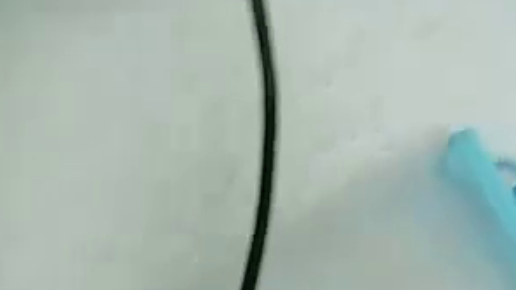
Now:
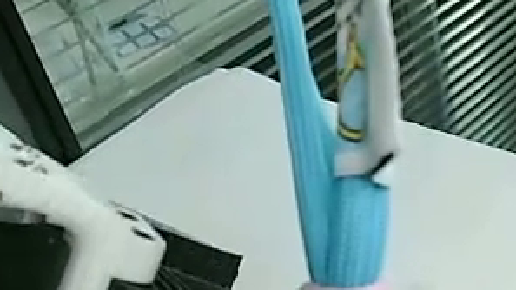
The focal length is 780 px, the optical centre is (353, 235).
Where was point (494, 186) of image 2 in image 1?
out of view
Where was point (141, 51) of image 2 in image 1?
out of view
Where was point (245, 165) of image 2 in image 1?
out of view
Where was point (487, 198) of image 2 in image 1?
out of view
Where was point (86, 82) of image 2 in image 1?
out of view
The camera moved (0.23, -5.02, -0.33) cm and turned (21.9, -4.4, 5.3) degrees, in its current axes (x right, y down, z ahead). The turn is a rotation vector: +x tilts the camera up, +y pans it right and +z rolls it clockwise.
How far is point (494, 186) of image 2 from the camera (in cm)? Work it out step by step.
Match in image 1: out of view, so can't triangulate
Depth ≈ 56.5 cm
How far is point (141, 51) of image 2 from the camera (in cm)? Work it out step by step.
Match in image 1: out of view, so can't triangulate
Depth ≈ 80.5 cm
